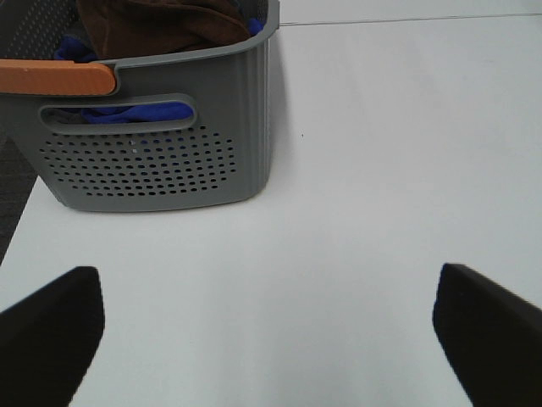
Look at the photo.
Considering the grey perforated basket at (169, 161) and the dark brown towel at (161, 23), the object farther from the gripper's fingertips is the dark brown towel.
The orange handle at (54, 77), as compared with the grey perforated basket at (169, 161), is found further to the left in the image.
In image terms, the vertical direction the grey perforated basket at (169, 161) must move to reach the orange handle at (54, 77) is up.
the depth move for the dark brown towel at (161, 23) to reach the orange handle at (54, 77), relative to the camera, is closer
